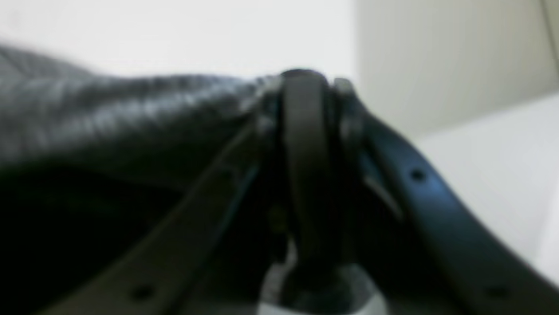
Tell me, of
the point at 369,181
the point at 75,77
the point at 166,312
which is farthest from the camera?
the point at 75,77

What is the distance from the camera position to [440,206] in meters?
0.073

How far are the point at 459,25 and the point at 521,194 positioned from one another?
13.1cm

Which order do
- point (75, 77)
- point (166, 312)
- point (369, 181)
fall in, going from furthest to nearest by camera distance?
1. point (75, 77)
2. point (369, 181)
3. point (166, 312)

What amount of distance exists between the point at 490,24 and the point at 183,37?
222mm

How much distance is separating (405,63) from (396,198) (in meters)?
0.233

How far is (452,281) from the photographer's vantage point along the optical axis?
58 mm

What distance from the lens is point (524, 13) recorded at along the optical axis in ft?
1.052

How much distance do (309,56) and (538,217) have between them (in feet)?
0.579

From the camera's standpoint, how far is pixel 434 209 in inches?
2.84

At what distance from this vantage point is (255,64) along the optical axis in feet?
0.902

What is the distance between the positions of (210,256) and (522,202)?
0.823 feet

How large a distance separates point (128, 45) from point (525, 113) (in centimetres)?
26.2

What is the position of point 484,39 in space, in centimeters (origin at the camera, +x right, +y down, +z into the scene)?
(15.1, -8.7, 30.6)

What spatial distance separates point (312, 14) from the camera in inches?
11.62

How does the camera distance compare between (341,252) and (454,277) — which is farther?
(341,252)

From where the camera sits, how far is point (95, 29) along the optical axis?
27.2 centimetres

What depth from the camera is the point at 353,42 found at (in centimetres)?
29.0

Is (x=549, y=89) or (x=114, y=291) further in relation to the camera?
(x=549, y=89)

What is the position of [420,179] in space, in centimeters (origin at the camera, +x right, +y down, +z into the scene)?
(2.7, 0.4, 8.1)

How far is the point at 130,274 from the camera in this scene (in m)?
0.065

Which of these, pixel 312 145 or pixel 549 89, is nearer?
pixel 312 145

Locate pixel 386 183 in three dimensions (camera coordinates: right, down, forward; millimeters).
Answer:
(20, 5, 81)
